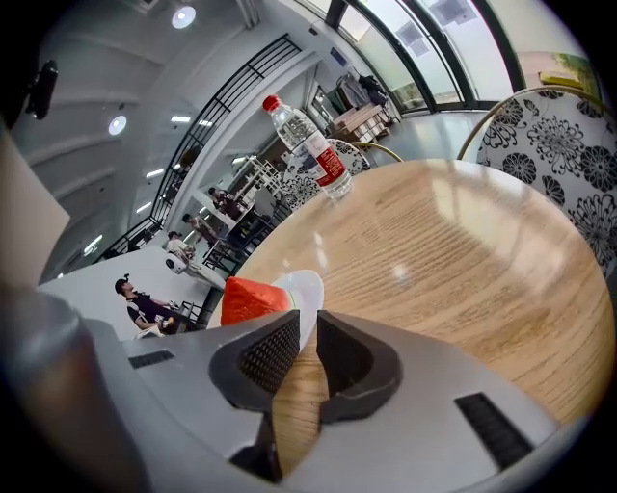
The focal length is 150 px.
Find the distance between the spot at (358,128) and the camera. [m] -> The z-distance from the camera to the spot at (358,128) is 1.99 m.
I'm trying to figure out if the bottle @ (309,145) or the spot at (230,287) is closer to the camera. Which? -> From the camera's viewpoint, the closer of the bottle @ (309,145) and the spot at (230,287) is the spot at (230,287).
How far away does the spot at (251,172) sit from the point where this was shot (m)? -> The distance from the camera to the spot at (251,172) comes out to 3.93 m.
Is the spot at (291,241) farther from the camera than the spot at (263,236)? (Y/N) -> N
